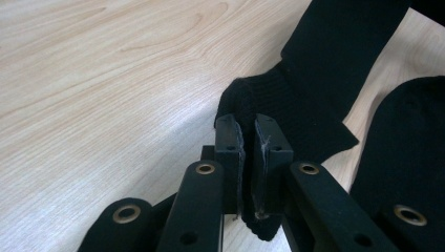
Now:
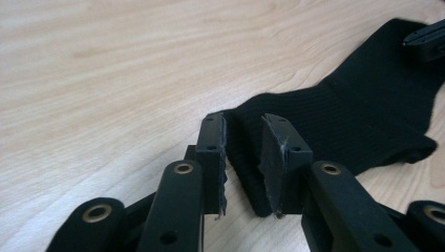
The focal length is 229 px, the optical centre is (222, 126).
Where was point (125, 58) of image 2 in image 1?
[26, 121]
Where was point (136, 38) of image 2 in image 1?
[39, 90]
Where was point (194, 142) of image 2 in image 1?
hidden
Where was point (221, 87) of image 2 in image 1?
[147, 135]
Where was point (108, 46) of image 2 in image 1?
[2, 109]
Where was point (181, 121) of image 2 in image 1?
[102, 190]
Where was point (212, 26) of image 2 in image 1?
[131, 57]
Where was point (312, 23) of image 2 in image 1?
[242, 32]
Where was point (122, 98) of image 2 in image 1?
[27, 177]
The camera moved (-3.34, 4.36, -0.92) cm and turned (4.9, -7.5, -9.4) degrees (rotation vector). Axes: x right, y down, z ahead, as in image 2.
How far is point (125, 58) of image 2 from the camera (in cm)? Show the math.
Same point in image 1: (26, 121)
Lens distortion: small
With the camera's turn undone = (26, 121) rotated by (-4.9, 7.5, 9.4) degrees = (75, 113)
Parallax in y = 113 - 58 = 55 px
Pixels from centre = 113 - 126 = -13 px
Depth = (focal length * move down - pixels from centre * move ahead) / parallax = (229 * 4.36 - (-13) * (-0.92)) / 55 = (998.44 - 11.96) / 55 = 986.48 / 55 = 17.9 cm
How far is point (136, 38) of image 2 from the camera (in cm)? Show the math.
Same point in image 1: (39, 90)
Lens distortion: small
With the camera's turn undone = (39, 90) rotated by (-4.9, 7.5, 9.4) degrees = (91, 88)
Parallax in y = 88 - 38 = 50 px
Pixels from centre = 88 - 126 = -38 px
Depth = (focal length * move down - pixels from centre * move ahead) / parallax = (229 * 4.36 - (-38) * (-0.92)) / 50 = (998.44 - 34.96) / 50 = 963.48 / 50 = 19.3 cm
